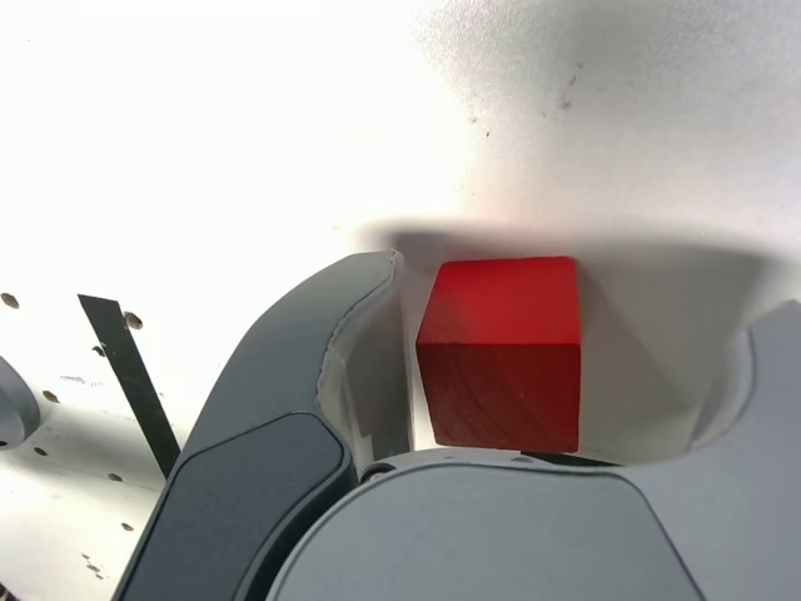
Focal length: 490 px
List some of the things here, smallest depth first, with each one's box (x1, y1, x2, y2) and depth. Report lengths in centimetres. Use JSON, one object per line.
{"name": "gray round object", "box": [267, 465, 702, 601], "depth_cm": 5.3}
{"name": "red block", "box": [417, 257, 581, 453], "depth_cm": 11.5}
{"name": "black strip", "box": [79, 294, 180, 477], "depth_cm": 20.9}

